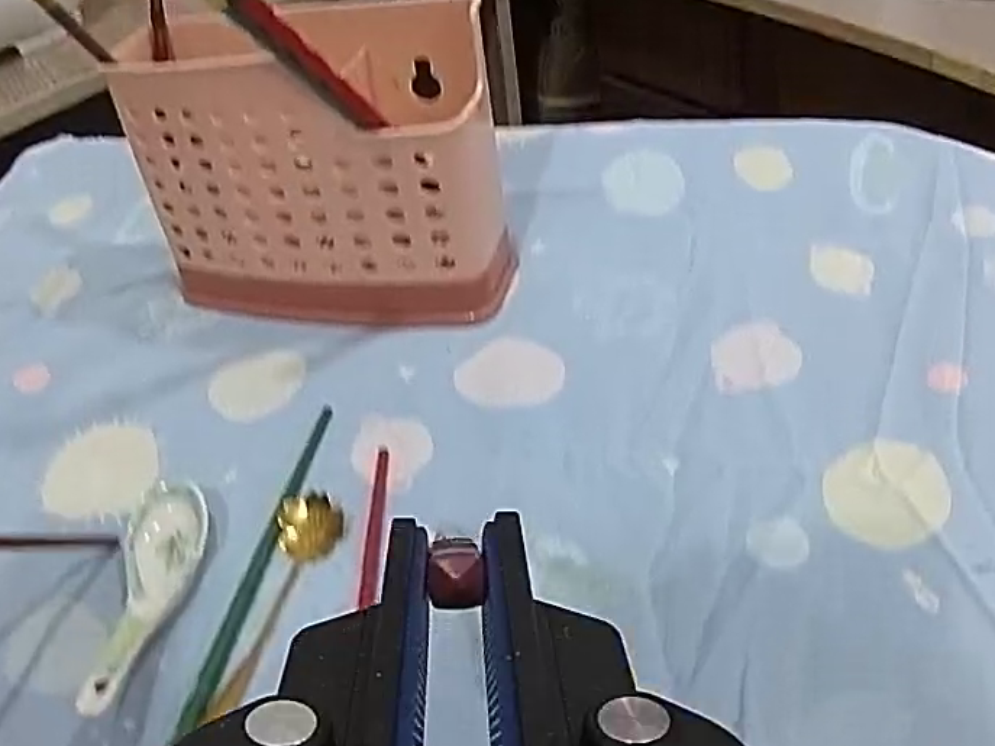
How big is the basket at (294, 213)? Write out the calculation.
Physical size: about 16.0 cm
Edges: (297, 8), (324, 321)
Size in pixels = sqrt((324 - 297)^2 + (321 - 8)^2) = 314 px
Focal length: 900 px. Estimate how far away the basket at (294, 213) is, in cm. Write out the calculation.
Depth = focal length * physical size / size in pixels = 900 * 16.0 / 314 = 45.9 cm
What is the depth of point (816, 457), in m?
0.335
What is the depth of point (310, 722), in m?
0.076
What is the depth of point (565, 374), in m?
0.399
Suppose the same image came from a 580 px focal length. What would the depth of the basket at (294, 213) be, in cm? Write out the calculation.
Depth = focal length * physical size / size in pixels = 580 * 16.0 / 314 = 29.6 cm
